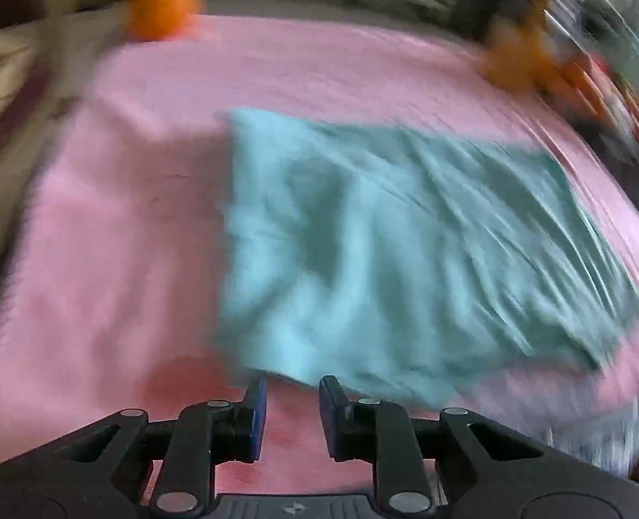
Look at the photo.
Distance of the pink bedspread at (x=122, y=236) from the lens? 22.8 centimeters.
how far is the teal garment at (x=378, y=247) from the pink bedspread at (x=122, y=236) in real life 16.5 centimeters.
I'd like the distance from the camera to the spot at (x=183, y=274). 21.9 centimeters.
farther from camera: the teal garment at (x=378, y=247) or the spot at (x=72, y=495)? The teal garment at (x=378, y=247).
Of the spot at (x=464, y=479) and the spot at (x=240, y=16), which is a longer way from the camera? The spot at (x=240, y=16).
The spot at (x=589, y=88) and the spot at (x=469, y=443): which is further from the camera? The spot at (x=589, y=88).
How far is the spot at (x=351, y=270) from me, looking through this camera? 24.3 centimeters.
